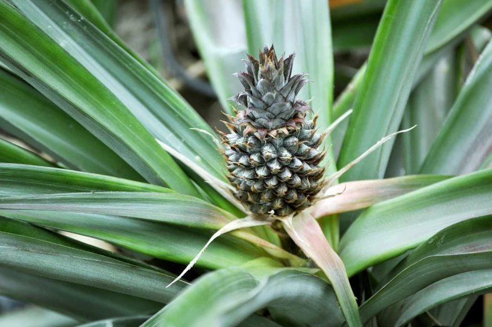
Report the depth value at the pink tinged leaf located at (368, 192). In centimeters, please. Around 58.9 cm.
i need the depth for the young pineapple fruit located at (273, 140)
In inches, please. Approximately 21.4 in.
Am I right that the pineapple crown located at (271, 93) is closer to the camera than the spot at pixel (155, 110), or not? Yes
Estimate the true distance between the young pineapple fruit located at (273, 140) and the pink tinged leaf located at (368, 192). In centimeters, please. The distance is about 11.0 cm.
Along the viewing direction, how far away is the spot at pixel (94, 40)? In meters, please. 0.593 m or so.
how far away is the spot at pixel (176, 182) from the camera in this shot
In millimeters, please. 593 mm or so.
